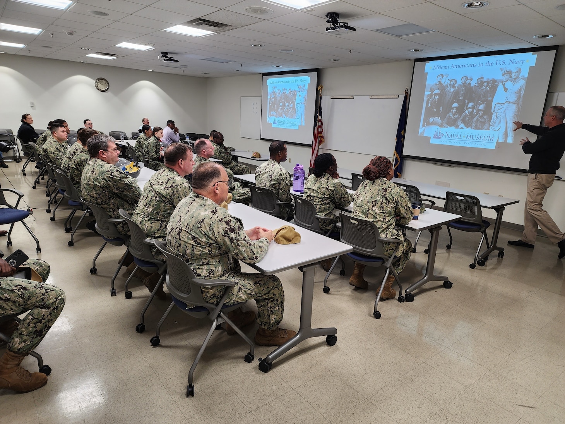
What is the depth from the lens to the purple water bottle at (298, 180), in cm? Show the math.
Edges: (299, 164), (297, 192)
Real size across the line of sight ≈ 35.8 cm
Size in the image = √((299 - 297)² + (192 - 164)²) = 28 px
Focal length ≈ 360 px
Distance = focal length × real size / size in the image = 360 × 35.8 / 28 = 460.3 cm
